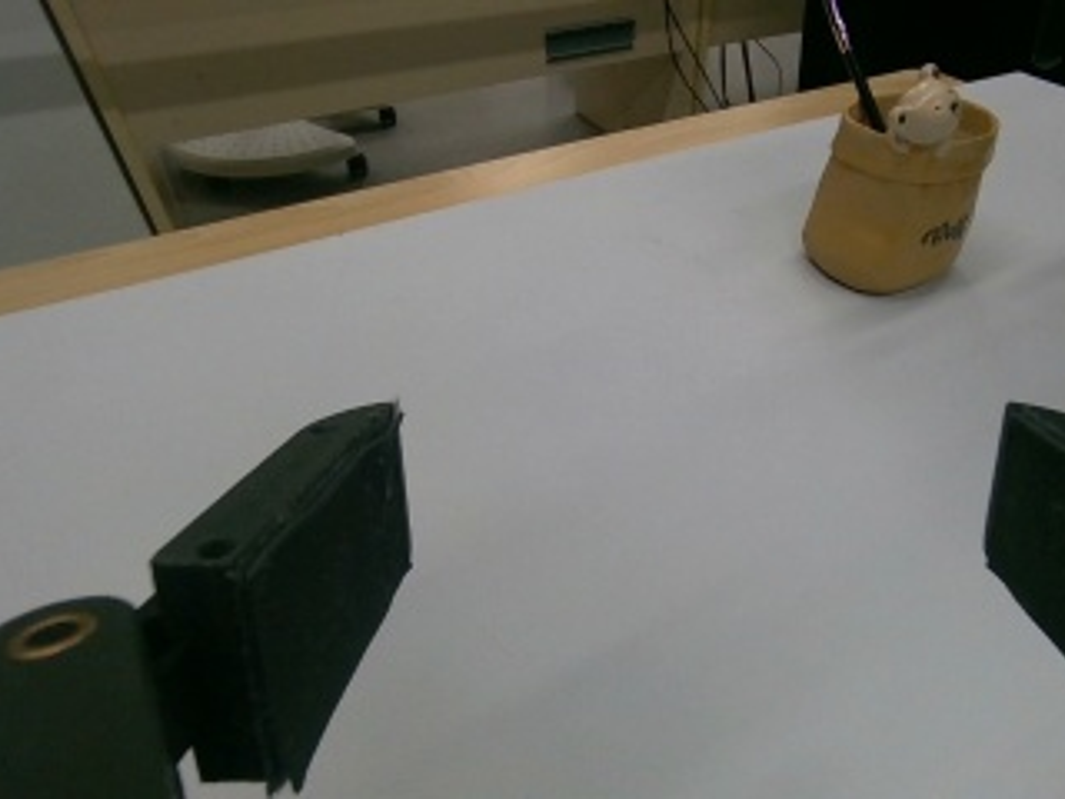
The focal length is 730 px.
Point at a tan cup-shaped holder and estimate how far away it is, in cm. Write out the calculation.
Position in the image: (893, 198)
Edge pixels: (828, 168), (970, 215)
Size in the image = sqrt((970 - 828)^2 + (215 - 168)^2) = 150 px
Actual size: about 7.2 cm
Depth = focal length * actual size / size in the image = 730 * 7.2 / 150 = 35.0 cm
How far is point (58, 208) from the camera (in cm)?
117.2
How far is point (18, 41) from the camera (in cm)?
104.4
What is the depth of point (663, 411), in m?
0.300
